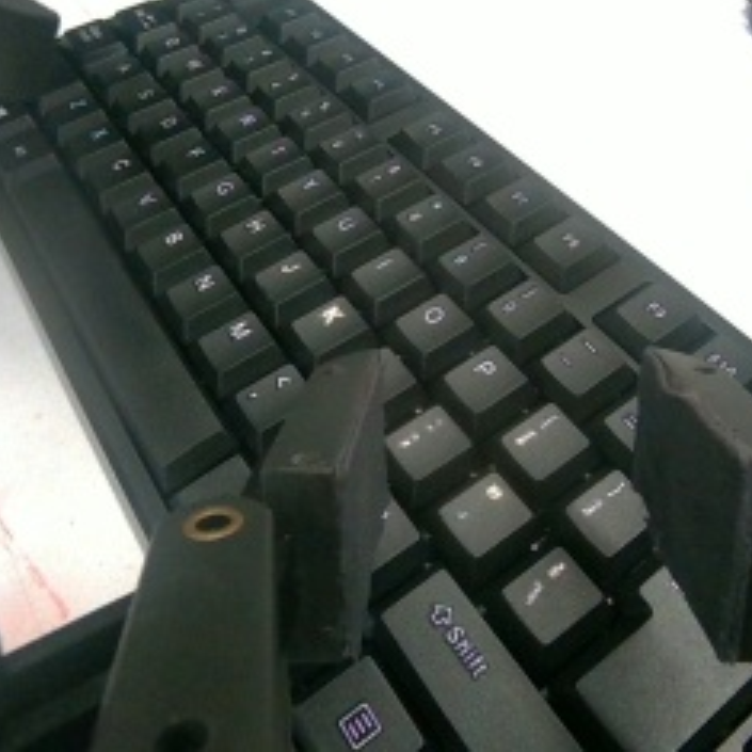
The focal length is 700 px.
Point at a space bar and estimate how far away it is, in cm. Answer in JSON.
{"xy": [180, 440], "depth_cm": 14.4}
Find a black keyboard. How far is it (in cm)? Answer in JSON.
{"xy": [260, 212], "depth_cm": 18.1}
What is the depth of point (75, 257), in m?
0.178
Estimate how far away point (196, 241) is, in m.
0.176
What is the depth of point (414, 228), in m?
0.173
